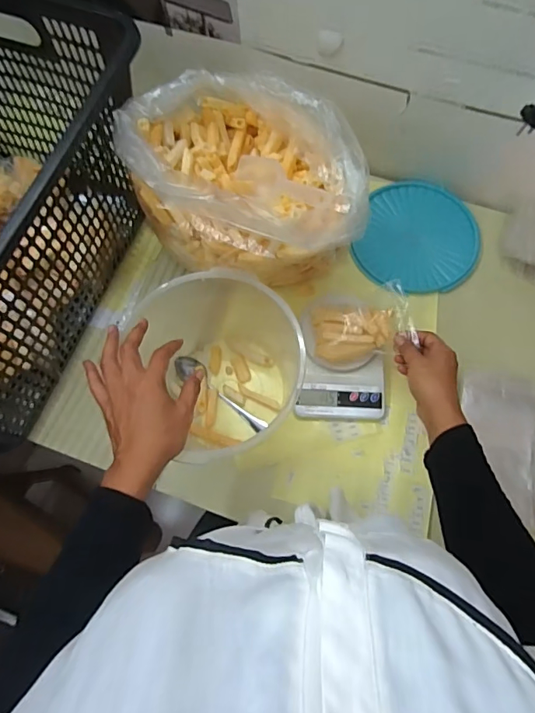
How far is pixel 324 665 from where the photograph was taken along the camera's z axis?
0.23 meters

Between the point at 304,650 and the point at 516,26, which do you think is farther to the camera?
the point at 516,26

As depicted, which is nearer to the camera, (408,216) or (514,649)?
(514,649)

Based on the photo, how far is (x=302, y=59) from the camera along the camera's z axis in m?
0.63

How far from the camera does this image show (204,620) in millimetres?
253

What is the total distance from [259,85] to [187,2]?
228 millimetres

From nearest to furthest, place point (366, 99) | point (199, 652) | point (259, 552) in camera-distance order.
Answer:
1. point (199, 652)
2. point (259, 552)
3. point (366, 99)

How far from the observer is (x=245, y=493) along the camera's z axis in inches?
26.10

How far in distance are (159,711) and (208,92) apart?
22.84 inches

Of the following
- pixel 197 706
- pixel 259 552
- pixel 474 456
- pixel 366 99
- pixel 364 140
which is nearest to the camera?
pixel 197 706

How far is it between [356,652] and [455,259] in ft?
2.08

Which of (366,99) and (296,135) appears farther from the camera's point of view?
(366,99)

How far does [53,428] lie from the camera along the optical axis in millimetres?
702

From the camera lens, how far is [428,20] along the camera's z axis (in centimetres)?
52.5

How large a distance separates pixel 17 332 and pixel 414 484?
53.1cm

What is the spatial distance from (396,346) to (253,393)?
21.9 cm

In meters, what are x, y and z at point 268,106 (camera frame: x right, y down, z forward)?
(0.001, -0.306, 0.549)

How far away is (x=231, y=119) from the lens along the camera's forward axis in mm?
608

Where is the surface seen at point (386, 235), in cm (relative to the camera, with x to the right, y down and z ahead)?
(19.8, -20.2, 76.1)

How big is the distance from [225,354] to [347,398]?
192 mm

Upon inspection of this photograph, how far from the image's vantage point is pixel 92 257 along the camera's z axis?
631mm

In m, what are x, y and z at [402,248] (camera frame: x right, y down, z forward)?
(0.222, -0.178, 0.754)

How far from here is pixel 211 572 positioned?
0.29m
